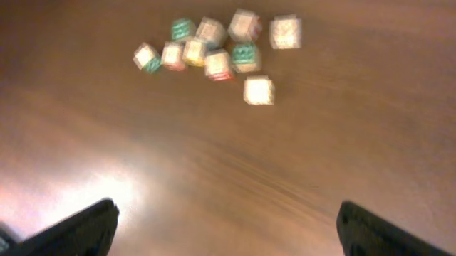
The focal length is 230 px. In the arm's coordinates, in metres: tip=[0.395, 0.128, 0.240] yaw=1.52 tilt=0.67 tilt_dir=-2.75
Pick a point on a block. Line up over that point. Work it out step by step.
Block: at (286, 24)
Going straight down, the gripper lands at: (284, 179)
Offset right in the picture: about 0.015 m
Offset up in the picture: about 0.215 m
Picture right, in the arm's axes = (cos(yaw), sin(yaw)) = (cos(1.52), sin(1.52)) = (0.051, 0.999)
Picture up, in the arm's axes = (-sin(yaw), cos(yaw)) = (-0.999, 0.051)
Move = offset right * picture right + offset up * picture up = 0.015 * (0.051, 0.999) + 0.215 * (-0.999, 0.051) = (-0.214, 0.026) m
Goal = tip + move = (0.395, 0.128) + (-0.214, 0.026) = (0.181, 0.154) m
Distance to move = sqrt((-0.214)^2 + 0.026^2) = 0.216 m
Already lined up (within 0.02 m)? 0.216 >= 0.02, so no
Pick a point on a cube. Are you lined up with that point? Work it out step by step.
Cube: at (146, 59)
Going straight down, the gripper lands at: (284, 179)
Offset right in the picture: about -0.221 m
Offset up in the picture: about 0.201 m
Picture right, in the arm's axes = (cos(yaw), sin(yaw)) = (cos(1.52), sin(1.52)) = (0.051, 0.999)
Picture up, in the arm's axes = (-sin(yaw), cos(yaw)) = (-0.999, 0.051)
Move = offset right * picture right + offset up * picture up = -0.221 * (0.051, 0.999) + 0.201 * (-0.999, 0.051) = (-0.212, -0.211) m
Goal = tip + move = (0.395, 0.128) + (-0.212, -0.211) = (0.183, -0.083) m
Distance to move = sqrt((-0.212)^2 + (-0.211)^2) = 0.299 m
Lined up (within 0.02 m)? 0.299 >= 0.02, so no
